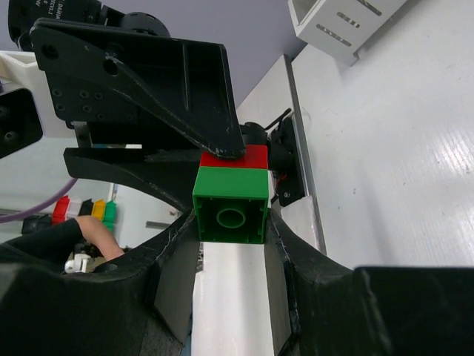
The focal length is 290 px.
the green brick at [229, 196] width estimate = 32 millimeters
